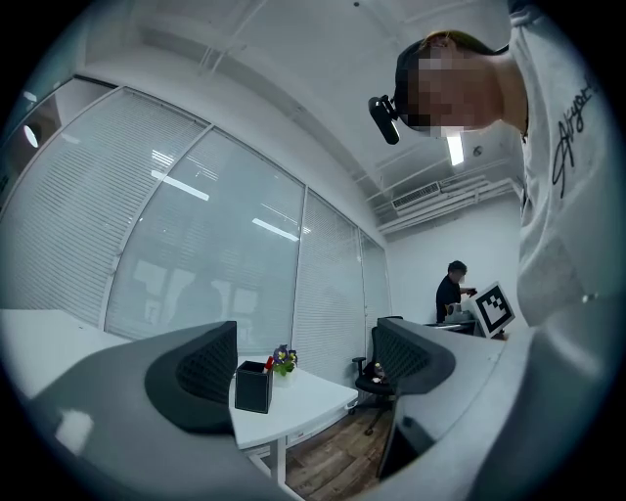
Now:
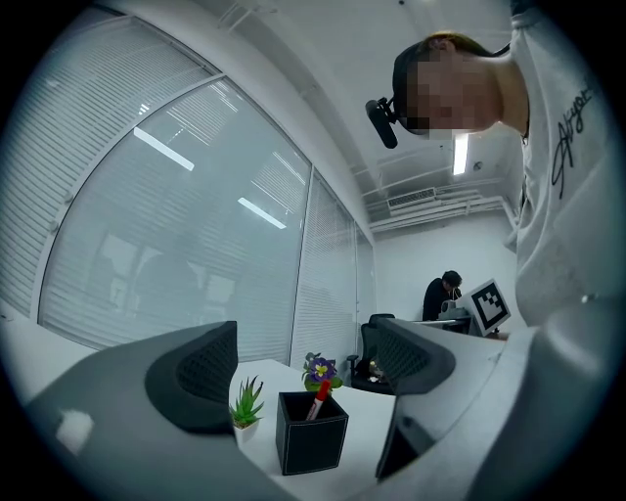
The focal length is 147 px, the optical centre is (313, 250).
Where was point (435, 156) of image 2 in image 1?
[433, 148]
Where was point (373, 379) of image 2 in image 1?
[375, 379]
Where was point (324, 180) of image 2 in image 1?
[320, 196]
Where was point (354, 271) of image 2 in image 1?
[360, 277]
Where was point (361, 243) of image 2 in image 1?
[369, 247]
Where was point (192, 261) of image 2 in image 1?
[210, 285]
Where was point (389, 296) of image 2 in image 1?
[403, 298]
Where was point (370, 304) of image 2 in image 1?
[383, 308]
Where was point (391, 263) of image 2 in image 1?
[405, 263]
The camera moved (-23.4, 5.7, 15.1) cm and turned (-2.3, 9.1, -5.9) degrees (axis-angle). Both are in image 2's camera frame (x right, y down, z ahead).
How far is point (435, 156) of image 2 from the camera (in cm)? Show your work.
In image 1: (433, 148)
Lens distortion: too large to triangulate
Depth by eye ≈ 189.2 cm
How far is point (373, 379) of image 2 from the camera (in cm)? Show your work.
In image 1: (375, 379)
Lens distortion: too large to triangulate
Depth by eye ≈ 96.3 cm
